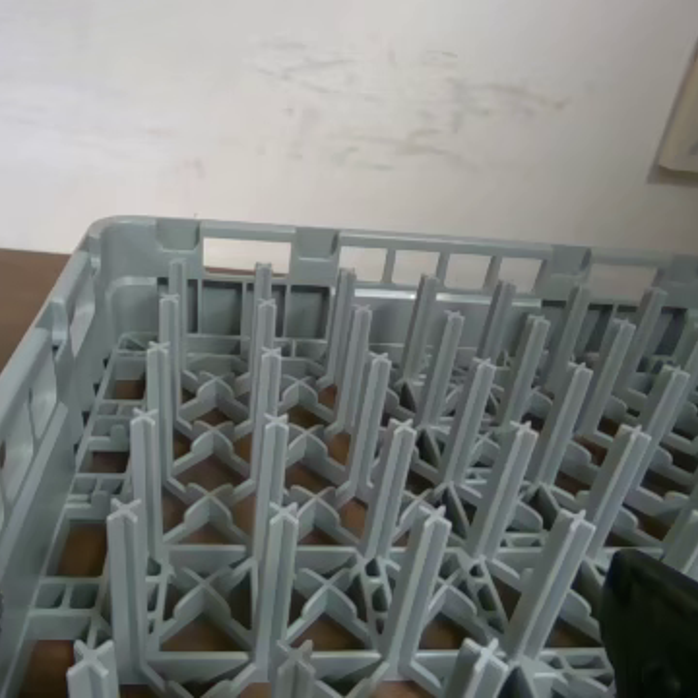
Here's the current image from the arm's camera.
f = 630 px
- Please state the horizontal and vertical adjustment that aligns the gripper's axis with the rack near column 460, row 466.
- Move 0.090 m to the right and 0.136 m down.
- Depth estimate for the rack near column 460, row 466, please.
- Approximately 0.353 m.
